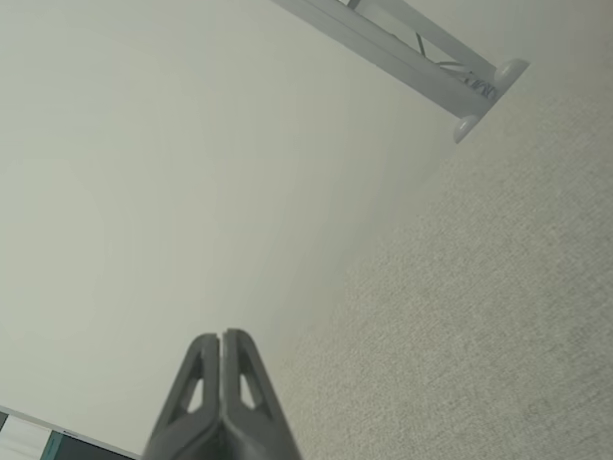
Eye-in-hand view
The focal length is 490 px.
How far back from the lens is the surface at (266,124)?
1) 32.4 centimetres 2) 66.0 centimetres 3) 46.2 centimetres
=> 2) 66.0 centimetres
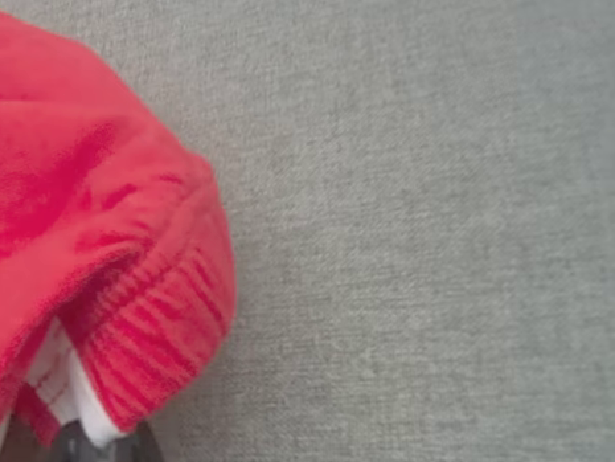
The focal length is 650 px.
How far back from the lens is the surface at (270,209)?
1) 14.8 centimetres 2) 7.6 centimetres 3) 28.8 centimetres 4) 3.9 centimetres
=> 1) 14.8 centimetres
